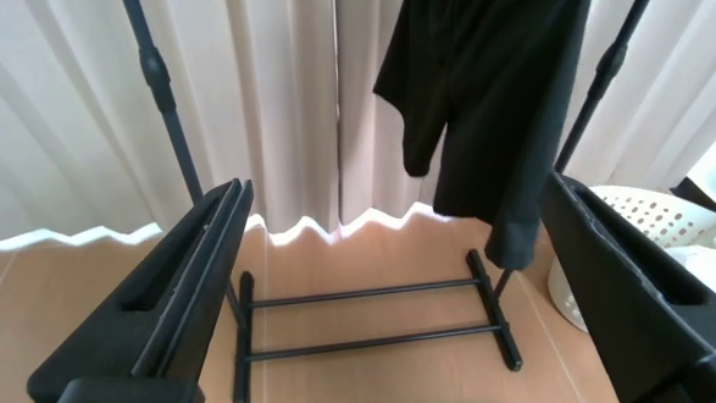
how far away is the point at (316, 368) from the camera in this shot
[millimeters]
1109 mm

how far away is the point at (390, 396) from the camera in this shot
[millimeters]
1055 mm

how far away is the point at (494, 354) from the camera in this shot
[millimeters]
1142 mm

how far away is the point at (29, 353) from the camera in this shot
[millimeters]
1134 mm

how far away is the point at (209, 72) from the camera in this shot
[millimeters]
997 mm

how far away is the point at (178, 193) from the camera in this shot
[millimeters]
1263 mm

